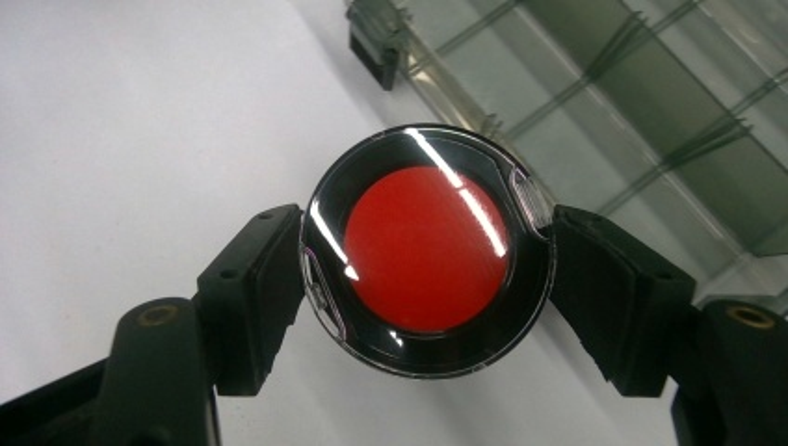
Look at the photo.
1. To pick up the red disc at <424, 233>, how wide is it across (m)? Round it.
0.03 meters
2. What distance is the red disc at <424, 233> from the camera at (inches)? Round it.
3 inches
